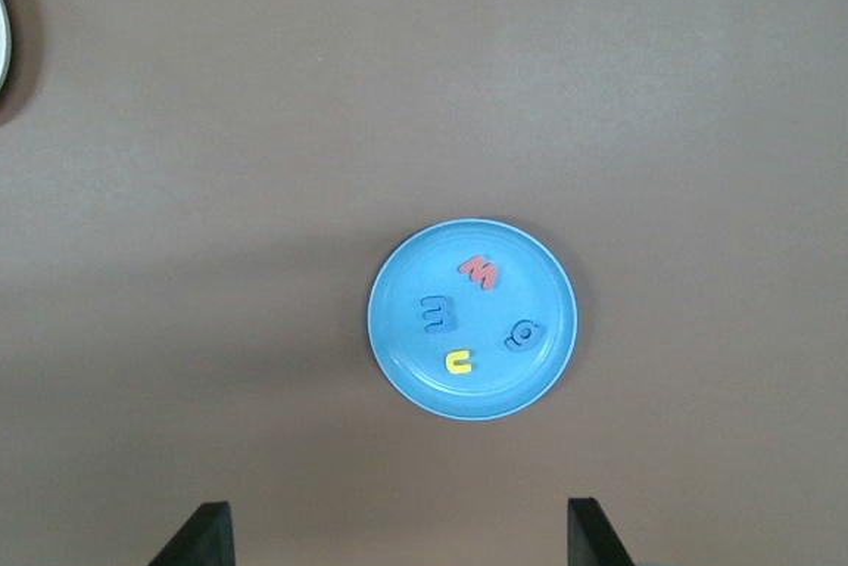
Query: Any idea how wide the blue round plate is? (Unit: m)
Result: The physical width of the blue round plate comes out to 0.197m.
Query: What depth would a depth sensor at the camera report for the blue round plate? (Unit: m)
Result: The blue round plate sits 0.555m from the camera.
